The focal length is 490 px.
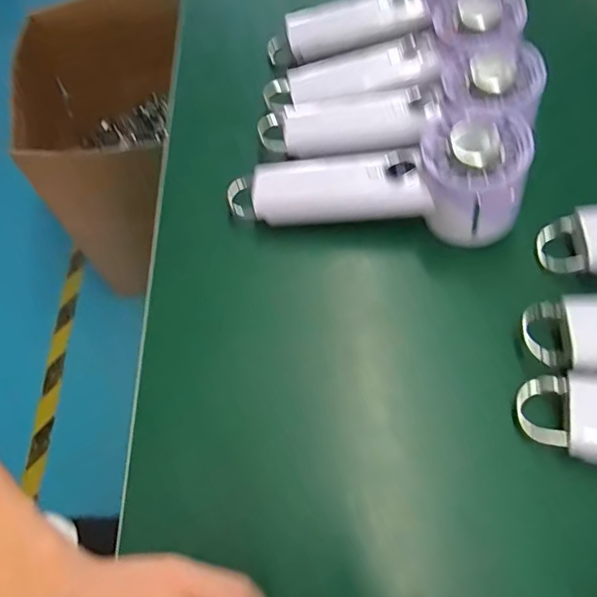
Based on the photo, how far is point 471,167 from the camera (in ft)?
0.93

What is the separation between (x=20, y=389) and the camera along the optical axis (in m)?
2.32

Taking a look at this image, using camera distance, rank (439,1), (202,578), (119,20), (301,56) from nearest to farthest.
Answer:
(202,578) < (439,1) < (301,56) < (119,20)

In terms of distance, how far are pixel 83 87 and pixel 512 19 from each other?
108.6 centimetres

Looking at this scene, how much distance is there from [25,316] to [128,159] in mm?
1697

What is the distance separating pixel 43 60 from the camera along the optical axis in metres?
1.09

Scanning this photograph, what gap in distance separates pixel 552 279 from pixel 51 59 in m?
1.18

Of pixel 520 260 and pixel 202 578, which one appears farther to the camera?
pixel 520 260

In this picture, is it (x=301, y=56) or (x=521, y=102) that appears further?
(x=301, y=56)

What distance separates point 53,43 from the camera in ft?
3.51

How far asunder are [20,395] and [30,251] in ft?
2.28

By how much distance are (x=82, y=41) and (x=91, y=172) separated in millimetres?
391

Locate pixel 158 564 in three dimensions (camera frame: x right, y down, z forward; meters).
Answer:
(-0.065, 0.124, 0.227)

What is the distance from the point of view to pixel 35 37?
1.05 metres

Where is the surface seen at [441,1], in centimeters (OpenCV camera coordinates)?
(10.8, -22.5, 36.8)

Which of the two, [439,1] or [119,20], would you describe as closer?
[439,1]

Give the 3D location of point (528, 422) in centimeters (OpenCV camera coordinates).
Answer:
(12.5, 6.8, 26.5)

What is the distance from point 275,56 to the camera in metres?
0.45

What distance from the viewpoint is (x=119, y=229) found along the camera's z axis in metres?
0.99

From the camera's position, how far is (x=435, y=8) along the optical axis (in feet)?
1.22

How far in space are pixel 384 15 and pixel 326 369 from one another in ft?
0.99

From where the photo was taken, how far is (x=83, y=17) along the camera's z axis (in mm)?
1042

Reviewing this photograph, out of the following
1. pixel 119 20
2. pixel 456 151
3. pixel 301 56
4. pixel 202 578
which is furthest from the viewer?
pixel 119 20
